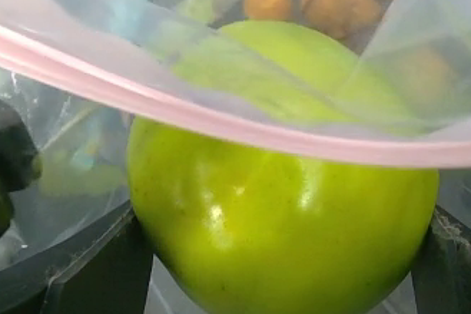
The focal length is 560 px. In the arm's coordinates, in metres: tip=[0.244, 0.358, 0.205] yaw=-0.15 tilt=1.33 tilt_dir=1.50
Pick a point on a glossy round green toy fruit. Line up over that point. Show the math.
Glossy round green toy fruit: pixel (282, 227)
Where the gripper would land: (282, 220)
Offset right in the picture ≈ 0.012 m
Offset up in the picture ≈ -0.014 m
Picture right, in the arm's axes = (cos(yaw), sin(yaw)) = (cos(-0.15), sin(-0.15)) = (0.989, -0.149)
Picture up, in the arm's axes = (-sin(yaw), cos(yaw)) = (0.149, 0.989)
Move = offset right * picture right + offset up * picture up = 0.012 * (0.989, -0.149) + (-0.014) * (0.149, 0.989) = (0.010, -0.016) m
New position = tip + move = (0.244, 0.358) + (0.010, -0.016) = (0.254, 0.342) m
Length of the move = sqrt(0.010^2 + (-0.016)^2) = 0.019 m
Already lined up (within 0.02 m)? 0.019 < 0.02, so yes
